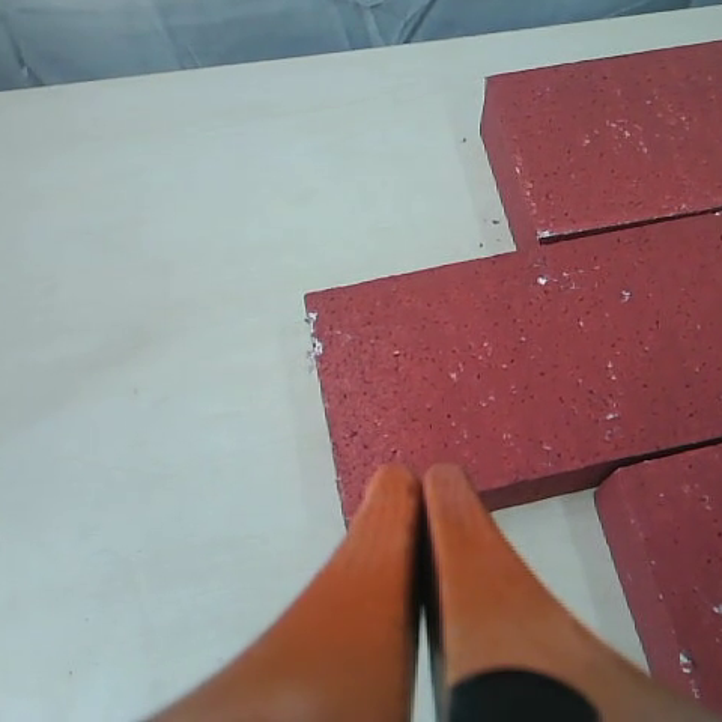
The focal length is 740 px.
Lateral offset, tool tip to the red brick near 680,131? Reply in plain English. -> I'd say 150 mm to the right.
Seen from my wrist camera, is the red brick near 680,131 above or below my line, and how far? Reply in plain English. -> Roughly 28 mm up.
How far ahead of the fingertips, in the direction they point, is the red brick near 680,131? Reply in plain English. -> 333 mm in the pointing direction.
